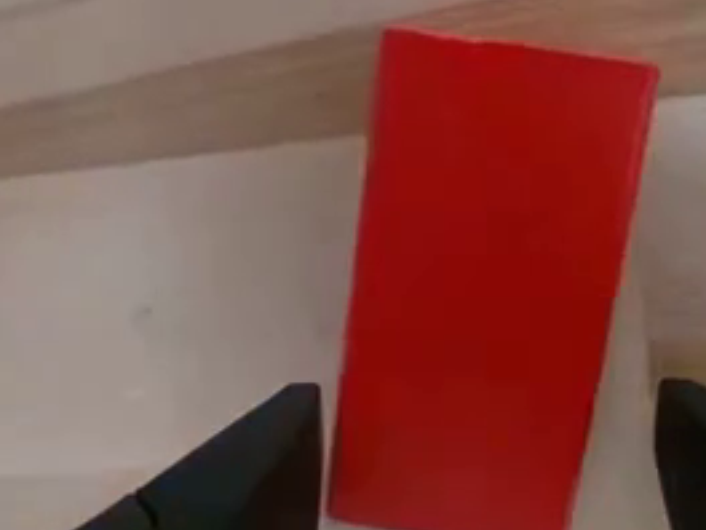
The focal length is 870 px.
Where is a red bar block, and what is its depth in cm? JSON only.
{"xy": [488, 287], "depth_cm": 10.1}
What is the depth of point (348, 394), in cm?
10.5
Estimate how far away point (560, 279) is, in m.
0.099
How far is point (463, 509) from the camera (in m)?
0.107
